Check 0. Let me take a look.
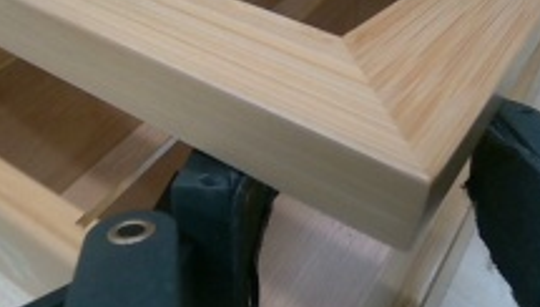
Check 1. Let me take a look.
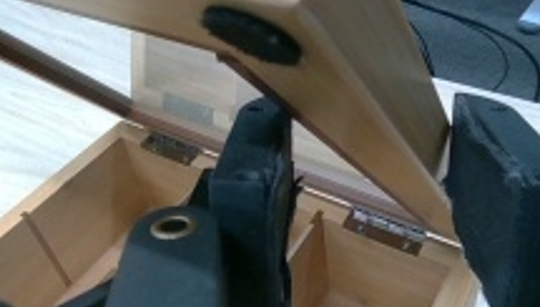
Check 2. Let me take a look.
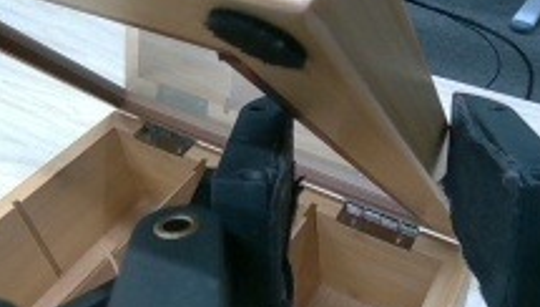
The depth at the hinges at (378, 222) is 26 cm.
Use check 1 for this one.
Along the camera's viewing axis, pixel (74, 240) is 33 cm out.
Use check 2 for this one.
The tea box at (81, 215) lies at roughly 34 cm from the camera.
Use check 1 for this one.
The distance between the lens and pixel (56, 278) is 33 cm.
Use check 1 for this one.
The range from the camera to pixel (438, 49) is 163 cm.
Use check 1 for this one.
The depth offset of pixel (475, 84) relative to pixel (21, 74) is 94 cm.
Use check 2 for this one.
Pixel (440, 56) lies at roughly 159 cm from the camera.
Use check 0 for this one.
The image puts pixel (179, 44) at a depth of 8 cm.
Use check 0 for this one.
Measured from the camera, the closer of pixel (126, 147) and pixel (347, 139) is pixel (347, 139).
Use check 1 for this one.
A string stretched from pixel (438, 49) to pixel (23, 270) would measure 152 cm.
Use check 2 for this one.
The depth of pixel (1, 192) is 42 cm.
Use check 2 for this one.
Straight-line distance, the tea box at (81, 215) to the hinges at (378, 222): 18 cm.
